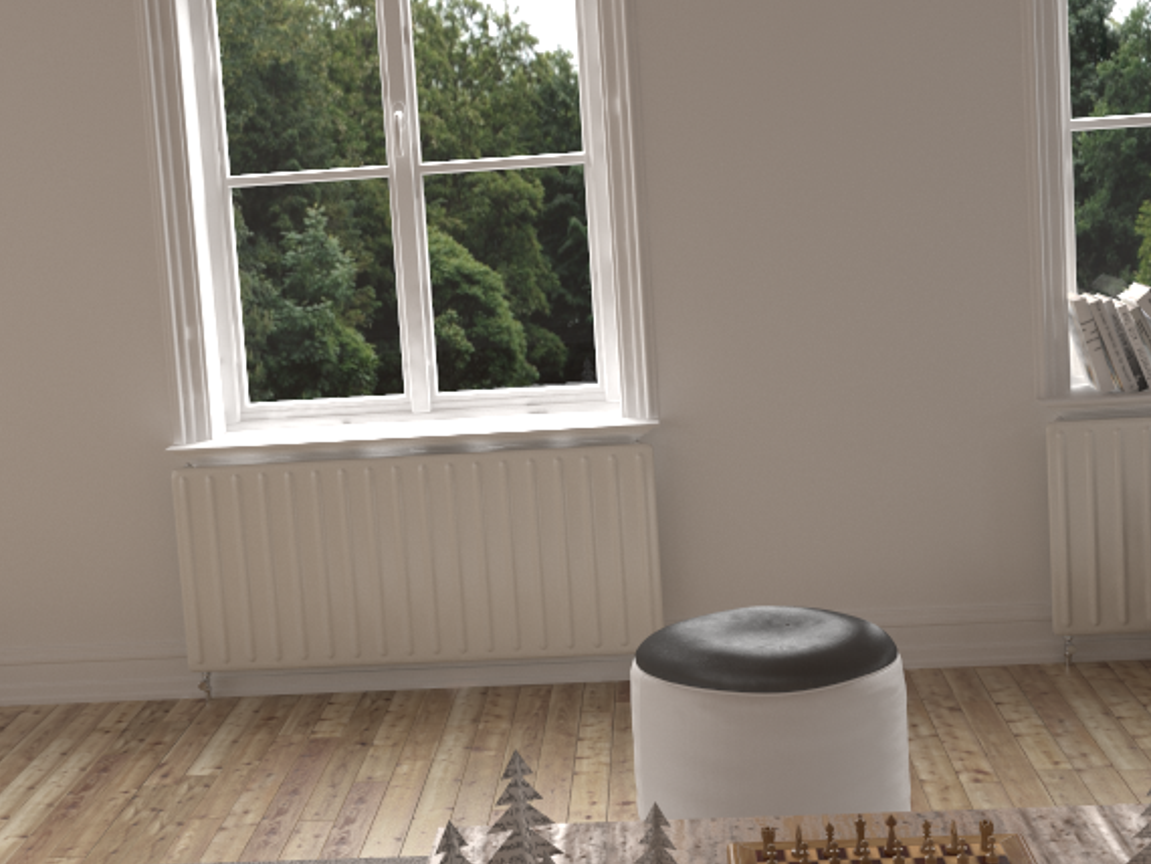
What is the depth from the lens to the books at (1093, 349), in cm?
444.9
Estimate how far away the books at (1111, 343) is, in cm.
443.5
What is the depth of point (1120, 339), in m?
4.383
